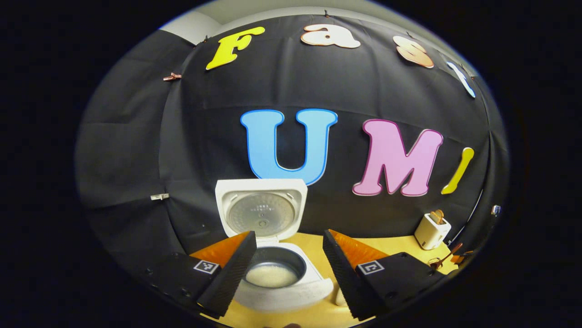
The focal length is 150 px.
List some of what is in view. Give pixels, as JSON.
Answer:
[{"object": "white rice cooker", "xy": [291, 291]}]

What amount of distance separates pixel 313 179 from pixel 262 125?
0.927 ft

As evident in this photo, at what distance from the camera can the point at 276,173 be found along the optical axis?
1.746 feet

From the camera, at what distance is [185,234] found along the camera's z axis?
570 mm

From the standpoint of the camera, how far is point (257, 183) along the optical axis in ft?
1.112

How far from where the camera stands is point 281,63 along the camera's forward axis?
1.304 feet

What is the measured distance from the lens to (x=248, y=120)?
488 millimetres

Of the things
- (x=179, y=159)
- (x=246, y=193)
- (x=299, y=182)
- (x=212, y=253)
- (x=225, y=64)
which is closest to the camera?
(x=212, y=253)

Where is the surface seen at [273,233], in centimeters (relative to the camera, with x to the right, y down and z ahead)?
(-5.7, 23.5, 42.5)

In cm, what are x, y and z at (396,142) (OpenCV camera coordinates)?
(35.0, -9.7, 38.5)

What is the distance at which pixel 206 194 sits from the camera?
2.194 feet

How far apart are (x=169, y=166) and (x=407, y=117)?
3.386 ft

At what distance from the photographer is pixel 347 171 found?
0.476 meters

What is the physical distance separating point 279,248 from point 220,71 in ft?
2.703

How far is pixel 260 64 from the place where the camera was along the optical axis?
0.413m

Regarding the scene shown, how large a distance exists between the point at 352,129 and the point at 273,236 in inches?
18.51

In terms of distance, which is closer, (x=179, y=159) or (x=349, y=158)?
(x=349, y=158)

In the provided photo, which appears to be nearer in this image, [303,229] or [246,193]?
[246,193]
